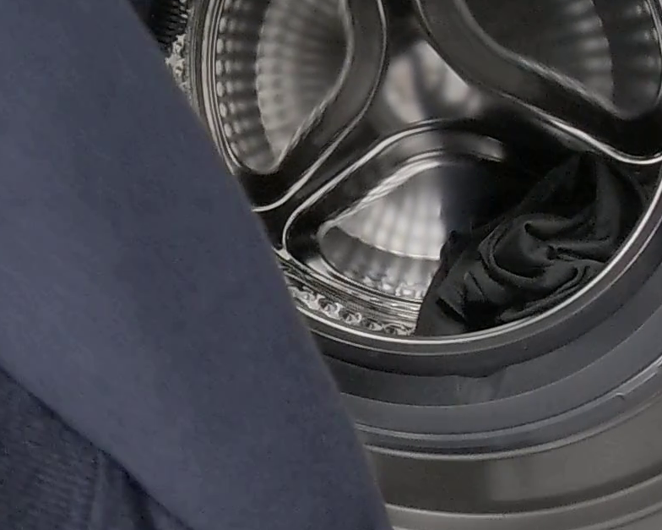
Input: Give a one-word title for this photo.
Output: Laundry
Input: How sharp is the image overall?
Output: It is somewhat soft and grainy, with the back of the metal interior looking blurry.
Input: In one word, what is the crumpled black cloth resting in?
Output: Drum
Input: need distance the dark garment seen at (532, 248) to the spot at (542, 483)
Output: 138 millimetres
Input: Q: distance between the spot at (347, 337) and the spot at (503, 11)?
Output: 344 millimetres
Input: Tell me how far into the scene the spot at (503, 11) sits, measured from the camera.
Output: 408 millimetres
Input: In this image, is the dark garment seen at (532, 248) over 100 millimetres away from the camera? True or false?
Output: true
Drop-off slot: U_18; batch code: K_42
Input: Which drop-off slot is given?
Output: The drop-off slot is U_18.
